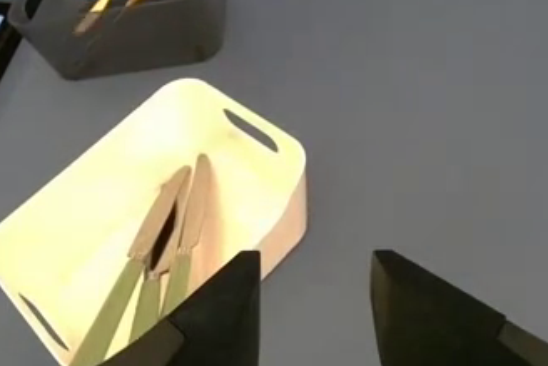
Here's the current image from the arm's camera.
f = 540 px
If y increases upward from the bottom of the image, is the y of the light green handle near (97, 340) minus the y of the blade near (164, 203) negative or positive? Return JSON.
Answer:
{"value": "negative"}
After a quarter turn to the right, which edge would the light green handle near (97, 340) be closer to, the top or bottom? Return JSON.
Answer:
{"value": "top"}
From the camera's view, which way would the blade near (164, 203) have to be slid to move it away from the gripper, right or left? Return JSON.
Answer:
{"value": "left"}
